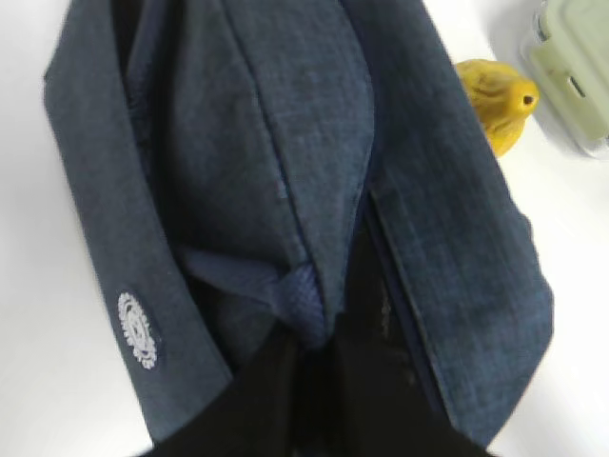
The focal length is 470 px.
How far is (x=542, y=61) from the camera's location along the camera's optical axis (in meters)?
0.382

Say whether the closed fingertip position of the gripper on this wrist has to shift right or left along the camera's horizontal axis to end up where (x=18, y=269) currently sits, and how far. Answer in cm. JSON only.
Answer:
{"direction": "left", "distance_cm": 17.3}

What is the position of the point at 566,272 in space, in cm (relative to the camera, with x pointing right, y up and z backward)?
(20.8, -4.7, -37.5)

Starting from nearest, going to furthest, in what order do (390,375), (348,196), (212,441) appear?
(212,441)
(390,375)
(348,196)

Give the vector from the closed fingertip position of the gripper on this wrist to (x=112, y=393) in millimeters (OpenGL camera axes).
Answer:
(-116, -72, -159)

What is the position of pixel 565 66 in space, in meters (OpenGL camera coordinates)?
(0.202, 0.113, -0.365)

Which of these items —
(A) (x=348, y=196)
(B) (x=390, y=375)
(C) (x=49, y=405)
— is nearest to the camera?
(B) (x=390, y=375)

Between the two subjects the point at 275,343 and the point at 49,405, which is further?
the point at 49,405

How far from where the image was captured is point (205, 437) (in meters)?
0.064

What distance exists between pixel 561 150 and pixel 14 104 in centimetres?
41.9

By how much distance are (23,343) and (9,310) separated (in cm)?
2.1

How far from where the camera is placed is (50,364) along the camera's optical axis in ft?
0.903

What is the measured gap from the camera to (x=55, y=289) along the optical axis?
28.5 centimetres

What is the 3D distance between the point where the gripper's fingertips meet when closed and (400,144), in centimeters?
5.9

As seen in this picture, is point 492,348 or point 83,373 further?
point 83,373

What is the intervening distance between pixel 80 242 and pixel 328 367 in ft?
0.814

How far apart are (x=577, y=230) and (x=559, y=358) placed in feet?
0.344

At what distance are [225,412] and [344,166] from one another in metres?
0.060

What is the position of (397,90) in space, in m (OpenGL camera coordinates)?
(0.025, 0.033, -0.127)

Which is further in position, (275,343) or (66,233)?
(66,233)

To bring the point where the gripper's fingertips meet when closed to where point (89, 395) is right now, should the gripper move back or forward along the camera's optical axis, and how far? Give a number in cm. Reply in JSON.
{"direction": "forward", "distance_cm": 15.6}

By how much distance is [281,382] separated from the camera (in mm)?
82

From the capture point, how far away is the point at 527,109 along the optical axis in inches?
10.99

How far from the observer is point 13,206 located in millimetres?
290

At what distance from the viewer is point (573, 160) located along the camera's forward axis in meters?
0.404

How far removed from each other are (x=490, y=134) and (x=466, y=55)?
0.126 meters

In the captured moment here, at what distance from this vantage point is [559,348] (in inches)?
14.05
